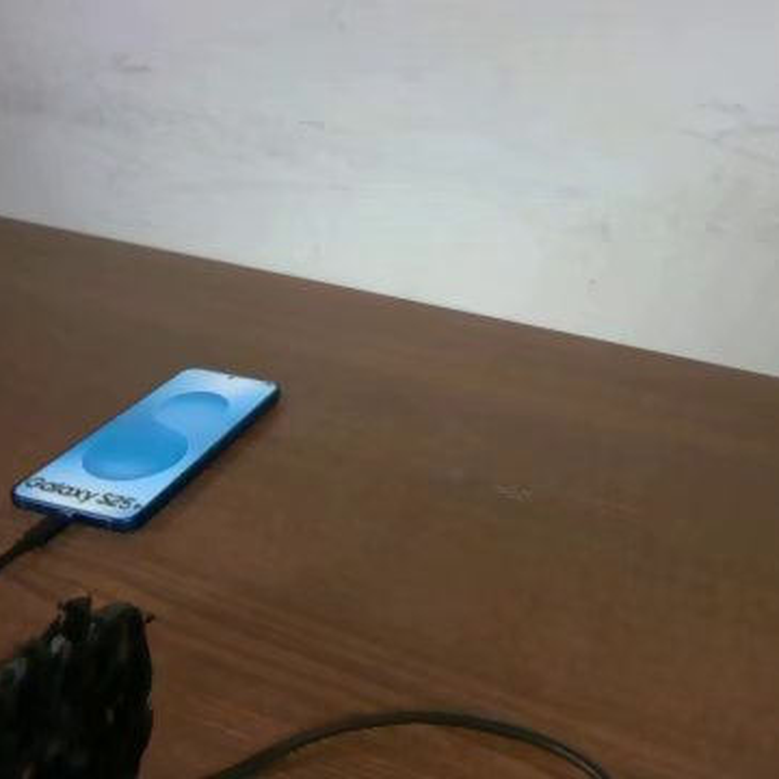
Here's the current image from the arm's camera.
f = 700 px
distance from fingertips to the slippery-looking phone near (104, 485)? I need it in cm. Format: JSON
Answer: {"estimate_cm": 34.7}
